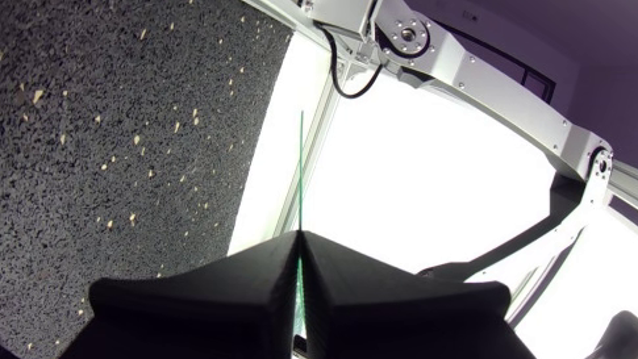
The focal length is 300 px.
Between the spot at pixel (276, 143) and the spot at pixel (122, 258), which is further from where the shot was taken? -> Of the spot at pixel (122, 258) and the spot at pixel (276, 143), the one with the larger depth is the spot at pixel (276, 143).
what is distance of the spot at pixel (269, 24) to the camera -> The spot at pixel (269, 24) sits 24.6cm from the camera.
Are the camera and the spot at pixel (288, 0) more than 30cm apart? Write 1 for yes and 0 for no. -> 0
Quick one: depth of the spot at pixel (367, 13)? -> The camera sees the spot at pixel (367, 13) at a depth of 24.6cm.
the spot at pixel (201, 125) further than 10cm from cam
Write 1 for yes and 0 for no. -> 1
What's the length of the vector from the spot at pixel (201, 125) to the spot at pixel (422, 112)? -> The spot at pixel (201, 125) and the spot at pixel (422, 112) are 57.0cm apart.
